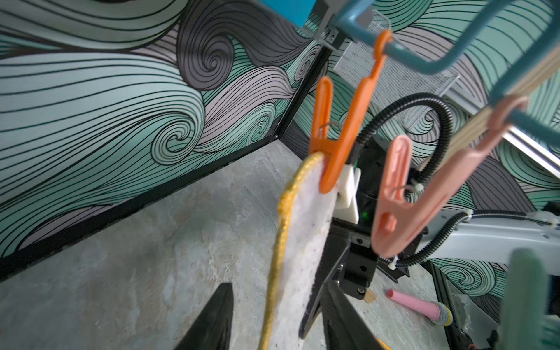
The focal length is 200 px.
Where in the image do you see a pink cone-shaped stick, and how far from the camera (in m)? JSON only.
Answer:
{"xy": [415, 304], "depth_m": 0.497}

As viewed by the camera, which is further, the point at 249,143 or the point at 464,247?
the point at 249,143

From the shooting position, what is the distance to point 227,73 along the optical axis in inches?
14.79

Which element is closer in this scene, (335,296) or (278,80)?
(335,296)

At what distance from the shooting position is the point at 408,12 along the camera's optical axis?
0.535 m

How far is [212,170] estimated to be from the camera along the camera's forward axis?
504 millimetres

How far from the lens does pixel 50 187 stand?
0.239 m

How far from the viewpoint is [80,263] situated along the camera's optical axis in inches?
10.11

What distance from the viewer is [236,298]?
0.323m

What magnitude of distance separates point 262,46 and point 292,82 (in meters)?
0.247

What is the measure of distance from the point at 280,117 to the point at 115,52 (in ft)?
1.950

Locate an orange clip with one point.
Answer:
[333,157]

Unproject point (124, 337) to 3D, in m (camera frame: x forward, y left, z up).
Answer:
(0.233, 0.183, -0.179)

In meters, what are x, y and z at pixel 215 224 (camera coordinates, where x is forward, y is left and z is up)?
(0.393, 0.124, -0.086)

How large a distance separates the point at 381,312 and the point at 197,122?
572mm

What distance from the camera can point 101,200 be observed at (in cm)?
31.2

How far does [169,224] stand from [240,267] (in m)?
0.147

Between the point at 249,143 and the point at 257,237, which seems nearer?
the point at 257,237

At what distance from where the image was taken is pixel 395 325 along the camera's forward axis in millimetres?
448
